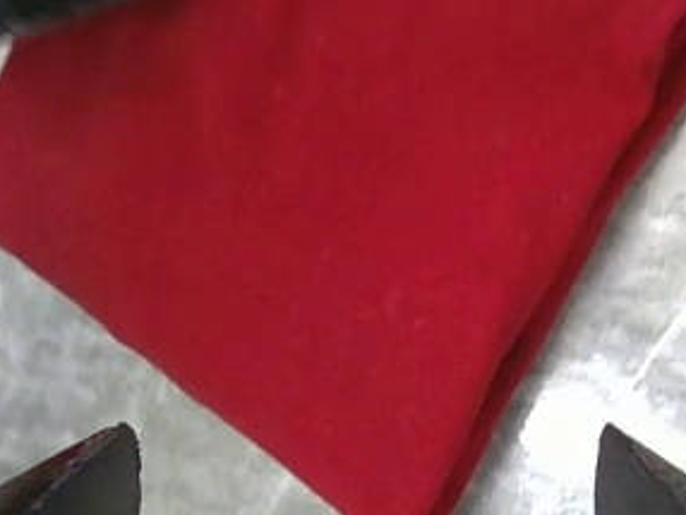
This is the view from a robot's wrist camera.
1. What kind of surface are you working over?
It is a mottled, light grey surface with a bright, shiny patch.
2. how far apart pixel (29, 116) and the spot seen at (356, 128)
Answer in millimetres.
147 mm
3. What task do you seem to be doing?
Handling or folding a red cloth
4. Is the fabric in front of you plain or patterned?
Plain, with no obvious pattern
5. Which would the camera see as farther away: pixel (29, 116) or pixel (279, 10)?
Pixel (29, 116)
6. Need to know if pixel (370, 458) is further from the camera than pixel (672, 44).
Yes
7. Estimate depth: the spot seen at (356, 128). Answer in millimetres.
305 mm
